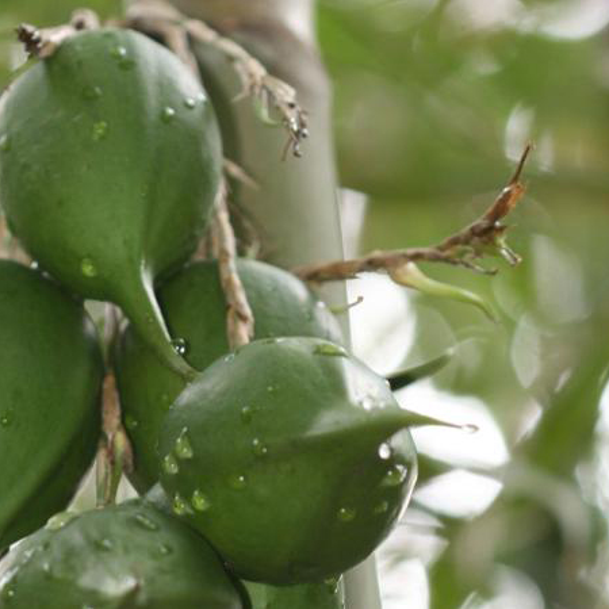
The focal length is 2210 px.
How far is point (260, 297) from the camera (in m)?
0.40
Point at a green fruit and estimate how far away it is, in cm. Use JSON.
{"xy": [107, 168], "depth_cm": 39.8}
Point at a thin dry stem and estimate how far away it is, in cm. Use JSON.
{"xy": [443, 251], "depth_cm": 40.2}
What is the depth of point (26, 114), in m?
0.41
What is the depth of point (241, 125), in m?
0.46
